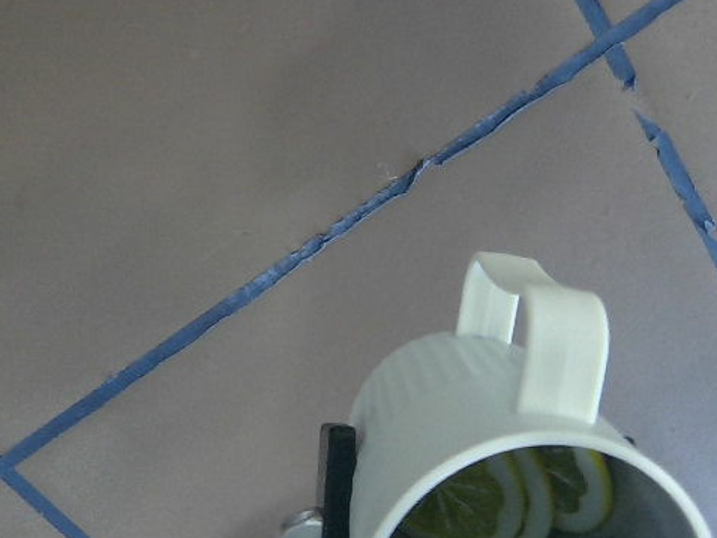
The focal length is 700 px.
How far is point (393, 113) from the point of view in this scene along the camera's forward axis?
13.70 inches

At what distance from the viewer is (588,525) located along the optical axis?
0.632 ft

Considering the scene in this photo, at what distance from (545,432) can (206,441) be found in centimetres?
27.9

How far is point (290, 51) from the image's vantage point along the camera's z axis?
330mm

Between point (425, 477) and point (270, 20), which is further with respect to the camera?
point (270, 20)

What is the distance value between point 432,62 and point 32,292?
0.772ft

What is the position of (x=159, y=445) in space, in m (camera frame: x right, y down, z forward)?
(-0.113, 0.101, 0.397)

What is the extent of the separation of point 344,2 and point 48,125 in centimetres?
15.3

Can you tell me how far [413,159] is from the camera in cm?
35.8

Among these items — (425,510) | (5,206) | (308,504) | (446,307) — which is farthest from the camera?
(308,504)

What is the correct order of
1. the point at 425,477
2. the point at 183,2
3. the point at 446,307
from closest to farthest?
the point at 425,477 → the point at 183,2 → the point at 446,307

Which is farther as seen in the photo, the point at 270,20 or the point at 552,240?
the point at 552,240

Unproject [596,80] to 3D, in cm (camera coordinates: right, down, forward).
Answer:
(12.1, -9.6, 35.7)

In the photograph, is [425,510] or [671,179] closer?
[425,510]

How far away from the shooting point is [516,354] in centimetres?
19.0

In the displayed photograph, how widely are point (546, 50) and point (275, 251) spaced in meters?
0.17

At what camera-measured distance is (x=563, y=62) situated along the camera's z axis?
351 millimetres

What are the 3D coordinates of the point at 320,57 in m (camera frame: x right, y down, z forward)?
(-0.018, -0.102, 0.333)

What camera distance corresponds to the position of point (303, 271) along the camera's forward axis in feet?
1.22

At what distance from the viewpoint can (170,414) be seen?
1.283 feet

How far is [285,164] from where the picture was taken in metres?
0.35

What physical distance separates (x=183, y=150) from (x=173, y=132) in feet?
0.03

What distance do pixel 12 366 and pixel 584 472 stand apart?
30.2cm
